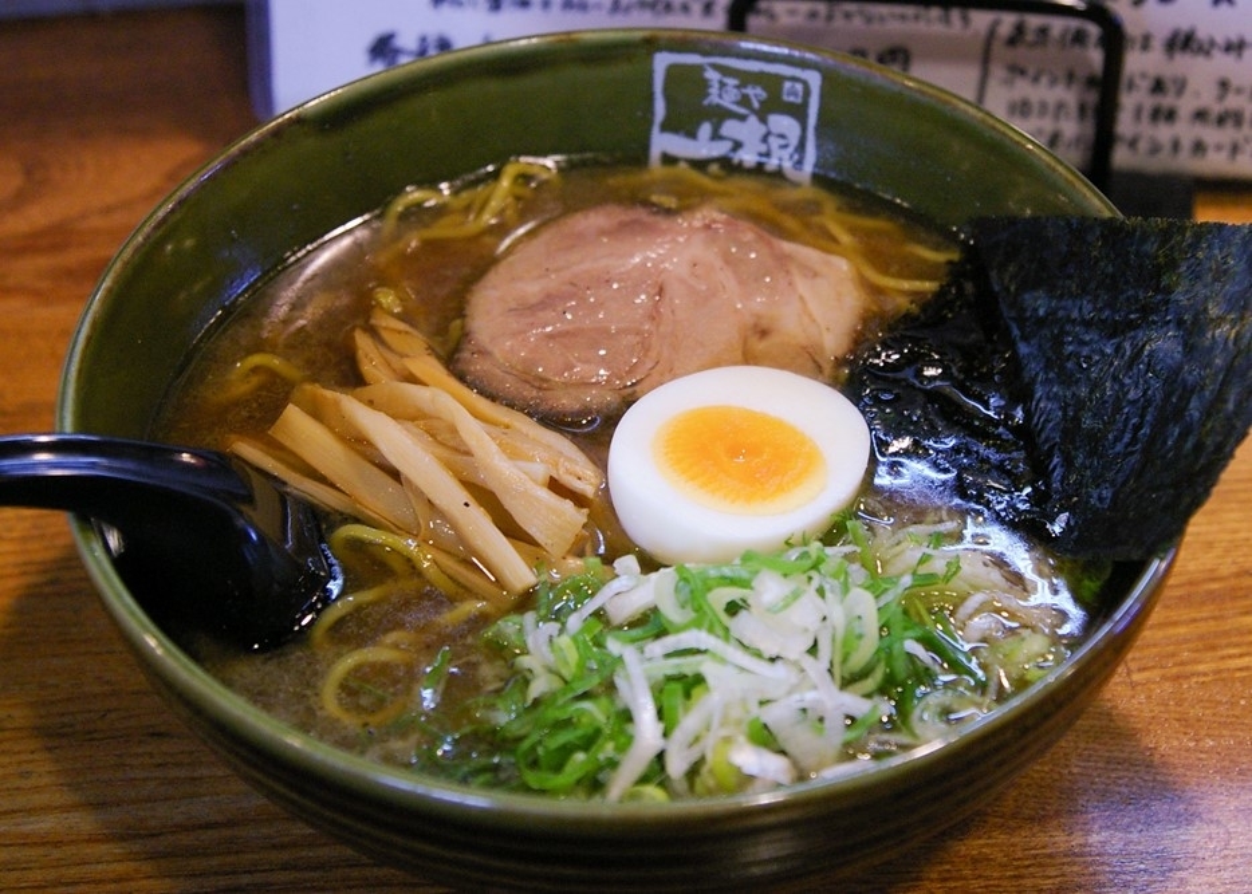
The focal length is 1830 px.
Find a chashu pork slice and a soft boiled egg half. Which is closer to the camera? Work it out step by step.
Chashu pork slice: pixel (650, 310), depth ≈ 41.2 cm
Soft boiled egg half: pixel (735, 463), depth ≈ 36.3 cm
Compare the depths: 36.3 < 41.2
Closer to the camera: soft boiled egg half
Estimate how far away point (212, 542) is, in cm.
32.1
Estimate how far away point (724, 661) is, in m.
0.314
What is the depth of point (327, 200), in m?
0.424
